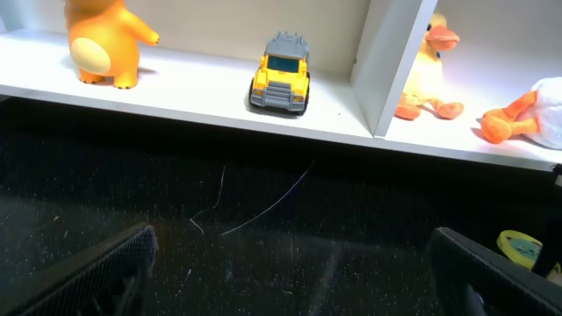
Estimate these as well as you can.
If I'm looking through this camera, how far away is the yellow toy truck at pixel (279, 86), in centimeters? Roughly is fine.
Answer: 30
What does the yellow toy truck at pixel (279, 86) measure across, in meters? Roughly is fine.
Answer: 0.06
